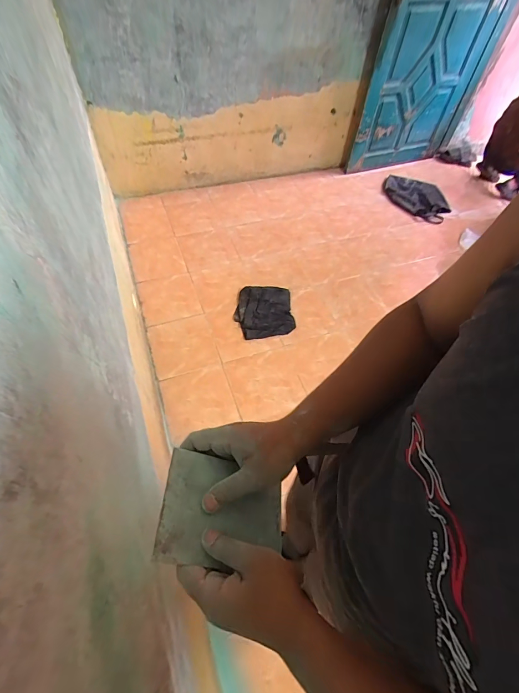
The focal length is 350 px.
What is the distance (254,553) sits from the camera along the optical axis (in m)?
0.312

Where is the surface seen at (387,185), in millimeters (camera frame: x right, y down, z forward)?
(874, -1101, 2379)

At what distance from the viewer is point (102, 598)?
32.0cm

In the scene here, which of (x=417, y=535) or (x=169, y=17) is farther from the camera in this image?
(x=169, y=17)

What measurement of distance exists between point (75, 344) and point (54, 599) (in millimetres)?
297

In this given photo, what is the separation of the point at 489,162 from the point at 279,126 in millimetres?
1320

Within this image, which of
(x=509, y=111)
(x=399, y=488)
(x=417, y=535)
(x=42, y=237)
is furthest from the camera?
(x=509, y=111)

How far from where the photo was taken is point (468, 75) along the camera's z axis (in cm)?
197.9

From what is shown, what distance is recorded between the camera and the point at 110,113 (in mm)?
1791

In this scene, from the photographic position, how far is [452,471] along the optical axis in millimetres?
229

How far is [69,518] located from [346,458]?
27.9 centimetres

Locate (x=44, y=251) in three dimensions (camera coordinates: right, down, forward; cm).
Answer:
(-26.9, -11.8, 43.5)

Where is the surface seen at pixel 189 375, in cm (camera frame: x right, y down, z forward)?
(-30.2, 12.4, 151.0)

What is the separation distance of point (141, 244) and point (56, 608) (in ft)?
6.321

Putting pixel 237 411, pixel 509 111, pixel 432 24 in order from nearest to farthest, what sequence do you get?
1. pixel 237 411
2. pixel 432 24
3. pixel 509 111

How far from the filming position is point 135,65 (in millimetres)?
1750

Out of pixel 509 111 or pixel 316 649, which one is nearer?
pixel 316 649

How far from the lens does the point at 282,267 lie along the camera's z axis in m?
1.916

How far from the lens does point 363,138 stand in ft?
7.669

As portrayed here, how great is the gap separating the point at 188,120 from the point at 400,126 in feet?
4.185

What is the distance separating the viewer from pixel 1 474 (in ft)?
0.698

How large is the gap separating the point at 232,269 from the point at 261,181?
2.819 ft

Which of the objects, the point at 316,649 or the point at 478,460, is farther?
the point at 316,649
